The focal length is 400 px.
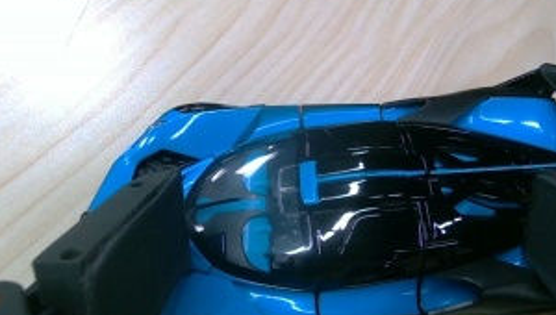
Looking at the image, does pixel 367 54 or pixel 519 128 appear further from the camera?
pixel 367 54

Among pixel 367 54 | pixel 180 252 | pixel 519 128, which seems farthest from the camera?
pixel 367 54

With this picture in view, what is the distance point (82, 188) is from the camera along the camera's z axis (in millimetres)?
138

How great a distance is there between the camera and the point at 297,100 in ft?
0.51

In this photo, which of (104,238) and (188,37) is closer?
(104,238)

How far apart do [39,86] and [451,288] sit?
0.523 ft

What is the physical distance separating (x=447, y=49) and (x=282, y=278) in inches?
4.93

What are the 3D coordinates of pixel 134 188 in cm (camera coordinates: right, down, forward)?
(-2.9, 0.6, 8.4)

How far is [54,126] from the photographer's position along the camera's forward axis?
152 mm

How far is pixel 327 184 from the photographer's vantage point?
0.10 m

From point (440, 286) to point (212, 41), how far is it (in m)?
0.13

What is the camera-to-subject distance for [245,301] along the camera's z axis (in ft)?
0.31

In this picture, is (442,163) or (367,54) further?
(367,54)

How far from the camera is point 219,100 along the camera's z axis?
0.510 ft

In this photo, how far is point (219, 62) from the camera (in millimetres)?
166

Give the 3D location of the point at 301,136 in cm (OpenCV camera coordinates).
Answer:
(0.7, -0.6, 11.0)

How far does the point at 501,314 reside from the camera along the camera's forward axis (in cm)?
9.4

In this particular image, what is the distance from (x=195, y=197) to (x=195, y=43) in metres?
0.09

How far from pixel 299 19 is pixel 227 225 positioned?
0.11 meters

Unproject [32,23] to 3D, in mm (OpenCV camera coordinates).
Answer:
(-102, -56, 180)

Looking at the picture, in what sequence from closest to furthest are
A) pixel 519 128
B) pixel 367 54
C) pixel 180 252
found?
pixel 180 252 < pixel 519 128 < pixel 367 54

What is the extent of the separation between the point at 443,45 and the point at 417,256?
111 millimetres

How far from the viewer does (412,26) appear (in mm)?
174
